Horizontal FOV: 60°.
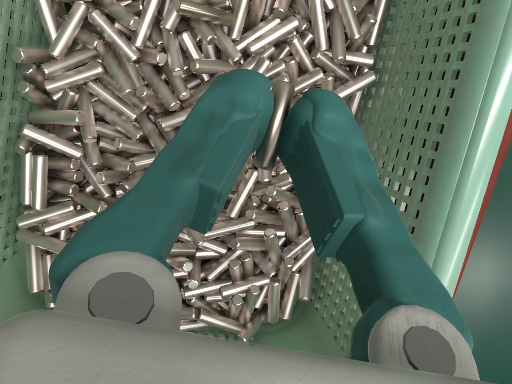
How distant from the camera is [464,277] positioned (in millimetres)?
236

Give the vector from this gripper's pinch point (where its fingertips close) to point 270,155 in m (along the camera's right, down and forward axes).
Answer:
(-0.002, 0.012, -0.002)

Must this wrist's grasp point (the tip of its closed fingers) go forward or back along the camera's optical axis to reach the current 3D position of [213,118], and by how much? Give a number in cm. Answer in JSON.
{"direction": "back", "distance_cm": 2.1}

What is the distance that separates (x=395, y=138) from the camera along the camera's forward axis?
0.174 m

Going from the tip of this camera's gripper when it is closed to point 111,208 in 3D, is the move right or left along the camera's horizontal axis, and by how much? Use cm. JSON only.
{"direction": "left", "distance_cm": 3.1}

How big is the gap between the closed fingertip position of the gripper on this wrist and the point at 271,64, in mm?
68

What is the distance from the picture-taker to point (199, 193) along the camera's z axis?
0.290 feet

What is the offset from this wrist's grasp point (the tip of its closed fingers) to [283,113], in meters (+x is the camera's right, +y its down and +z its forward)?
(0.002, 0.001, -0.004)

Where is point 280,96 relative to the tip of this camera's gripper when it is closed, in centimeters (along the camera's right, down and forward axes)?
(0.1, -0.3, -0.5)

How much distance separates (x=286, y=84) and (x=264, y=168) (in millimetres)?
23

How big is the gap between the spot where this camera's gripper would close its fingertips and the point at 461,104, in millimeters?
67

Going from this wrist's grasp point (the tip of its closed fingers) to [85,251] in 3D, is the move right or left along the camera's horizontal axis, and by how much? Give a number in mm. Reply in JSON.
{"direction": "left", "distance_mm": 33}

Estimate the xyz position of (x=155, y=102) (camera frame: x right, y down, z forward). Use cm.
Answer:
(-4.1, -3.7, 18.1)

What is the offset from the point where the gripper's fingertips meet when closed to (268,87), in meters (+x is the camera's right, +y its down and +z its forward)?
(-0.002, -0.004, -0.013)

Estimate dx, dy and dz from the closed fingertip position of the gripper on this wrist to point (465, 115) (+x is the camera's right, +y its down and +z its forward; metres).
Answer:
(0.062, -0.003, 0.022)

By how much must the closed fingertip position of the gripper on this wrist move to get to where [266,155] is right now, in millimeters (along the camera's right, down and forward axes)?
(-3, 12, -3)

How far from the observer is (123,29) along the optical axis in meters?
0.178

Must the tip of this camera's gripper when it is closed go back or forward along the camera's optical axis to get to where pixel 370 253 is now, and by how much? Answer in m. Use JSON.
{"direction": "back", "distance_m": 0.032}
